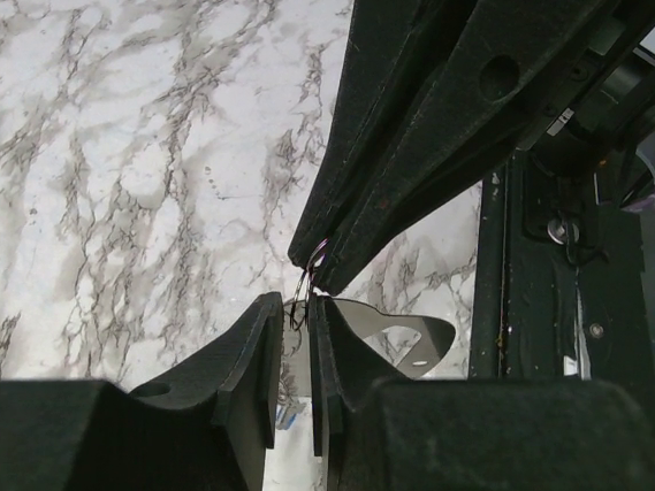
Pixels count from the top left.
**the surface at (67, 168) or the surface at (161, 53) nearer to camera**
The surface at (67, 168).

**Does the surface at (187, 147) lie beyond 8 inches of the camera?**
Yes.

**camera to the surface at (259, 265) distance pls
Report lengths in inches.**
15.9 inches.

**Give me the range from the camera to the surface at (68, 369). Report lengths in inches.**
13.8 inches.

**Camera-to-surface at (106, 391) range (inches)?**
1.5 inches.

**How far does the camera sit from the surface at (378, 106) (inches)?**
4.4 inches.

